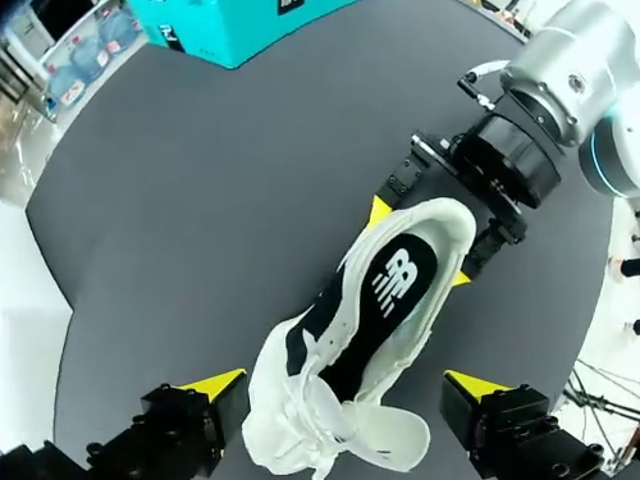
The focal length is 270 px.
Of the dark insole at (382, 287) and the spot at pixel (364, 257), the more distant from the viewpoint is the dark insole at (382, 287).
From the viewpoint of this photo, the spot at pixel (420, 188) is 29.6 cm away.
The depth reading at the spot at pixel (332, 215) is 28.6 cm.
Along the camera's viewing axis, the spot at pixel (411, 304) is 22.6 cm out.
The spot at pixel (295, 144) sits 30.3 cm from the camera.
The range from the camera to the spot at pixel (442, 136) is 31.3 cm.
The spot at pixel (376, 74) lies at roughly 33.2 cm from the camera.
